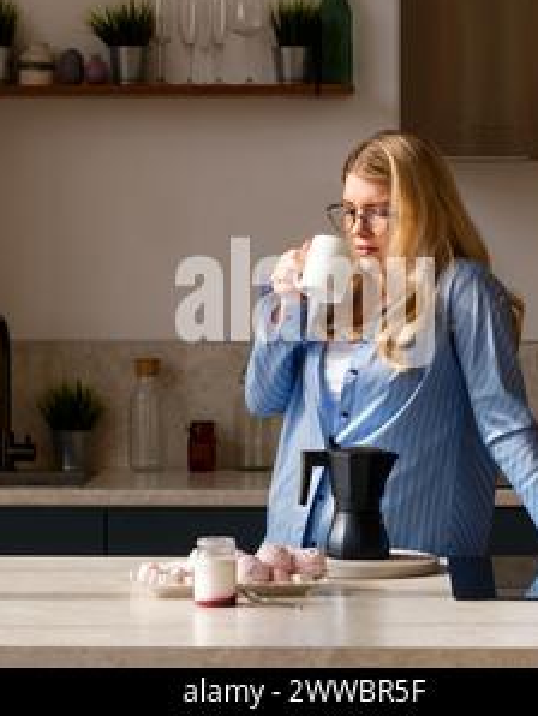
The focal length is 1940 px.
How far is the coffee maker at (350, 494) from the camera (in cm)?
308.4
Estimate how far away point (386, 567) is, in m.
3.012
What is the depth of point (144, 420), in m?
5.289
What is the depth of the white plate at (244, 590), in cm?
280.7
